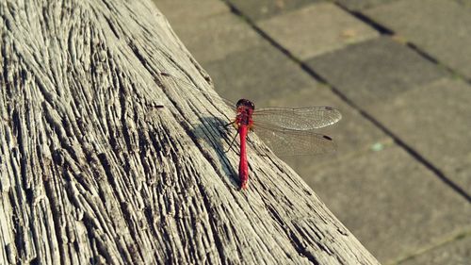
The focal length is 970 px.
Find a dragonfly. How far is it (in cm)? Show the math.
Location: (281, 129)
Opposite edges: (162, 74), (339, 120)
Span in the image = √((339 - 162)² + (120 - 74)²) = 183 px
True span ≈ 5.6 cm
Depth = focal length × true span / span in the image = 970 × 5.6 / 183 = 29.7 cm
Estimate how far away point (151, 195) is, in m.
0.200
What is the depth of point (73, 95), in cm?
22.0
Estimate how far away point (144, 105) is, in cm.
21.9
